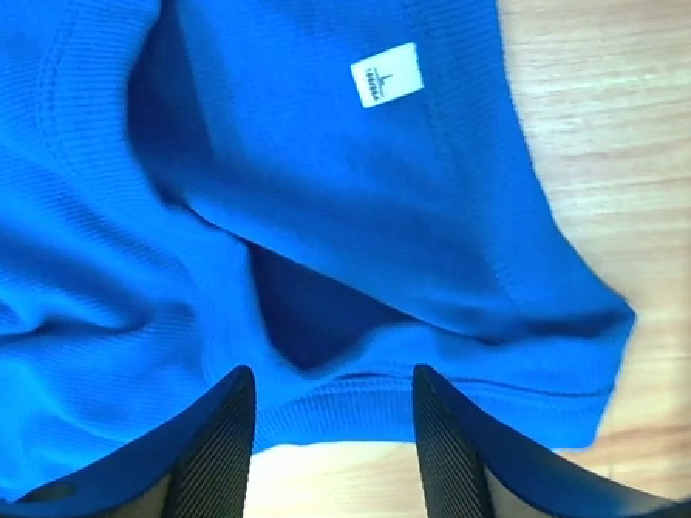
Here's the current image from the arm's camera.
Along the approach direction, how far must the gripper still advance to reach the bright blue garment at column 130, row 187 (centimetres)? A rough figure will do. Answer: 5
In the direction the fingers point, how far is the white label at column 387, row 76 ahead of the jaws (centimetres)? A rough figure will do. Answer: 6
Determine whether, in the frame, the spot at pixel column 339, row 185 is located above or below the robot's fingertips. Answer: above
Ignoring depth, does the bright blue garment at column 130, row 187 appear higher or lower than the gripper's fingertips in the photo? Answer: higher
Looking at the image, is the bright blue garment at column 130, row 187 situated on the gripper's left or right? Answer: left
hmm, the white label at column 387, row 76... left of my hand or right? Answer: right
